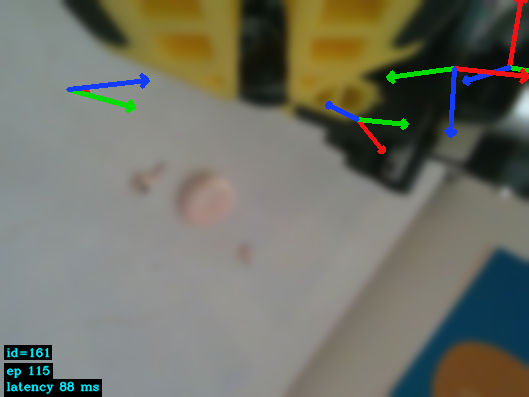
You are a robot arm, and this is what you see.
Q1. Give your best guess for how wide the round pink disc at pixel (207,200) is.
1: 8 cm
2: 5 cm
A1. 2

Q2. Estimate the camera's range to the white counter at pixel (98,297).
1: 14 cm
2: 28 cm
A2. 2

